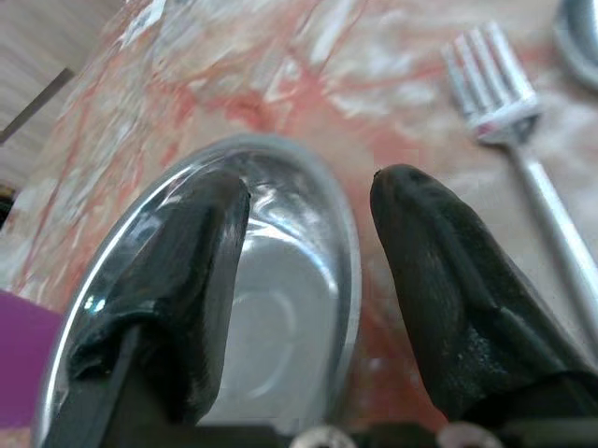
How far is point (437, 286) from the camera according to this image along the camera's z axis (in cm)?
6.5

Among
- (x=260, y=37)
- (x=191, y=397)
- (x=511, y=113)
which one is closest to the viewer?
(x=191, y=397)

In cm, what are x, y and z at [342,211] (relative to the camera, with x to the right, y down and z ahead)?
(1.5, -0.3, 12.6)

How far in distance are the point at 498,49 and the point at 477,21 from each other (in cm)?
3.0

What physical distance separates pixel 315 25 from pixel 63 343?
0.815 ft

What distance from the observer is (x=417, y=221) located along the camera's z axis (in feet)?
0.242

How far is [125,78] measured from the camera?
0.509m

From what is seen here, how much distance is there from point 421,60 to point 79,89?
0.660 metres

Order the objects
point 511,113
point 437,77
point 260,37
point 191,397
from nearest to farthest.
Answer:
point 191,397 < point 511,113 < point 437,77 < point 260,37

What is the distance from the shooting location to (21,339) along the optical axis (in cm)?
18.4

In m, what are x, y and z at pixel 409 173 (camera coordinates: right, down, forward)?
(0.029, -0.012, 0.096)

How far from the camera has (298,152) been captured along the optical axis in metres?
0.140

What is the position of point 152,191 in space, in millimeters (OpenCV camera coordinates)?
(-72, -14, 189)

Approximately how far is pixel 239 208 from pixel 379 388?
0.238 ft

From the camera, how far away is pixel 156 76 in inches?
17.06

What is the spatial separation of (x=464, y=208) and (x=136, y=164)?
32.4 cm

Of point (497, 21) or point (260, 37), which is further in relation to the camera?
point (260, 37)

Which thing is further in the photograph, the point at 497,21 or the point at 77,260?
the point at 77,260

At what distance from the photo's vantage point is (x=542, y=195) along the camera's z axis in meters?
0.120

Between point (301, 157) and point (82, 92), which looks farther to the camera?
point (82, 92)

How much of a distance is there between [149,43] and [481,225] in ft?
1.869

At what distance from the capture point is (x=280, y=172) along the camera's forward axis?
0.149 m

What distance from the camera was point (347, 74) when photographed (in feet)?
0.713
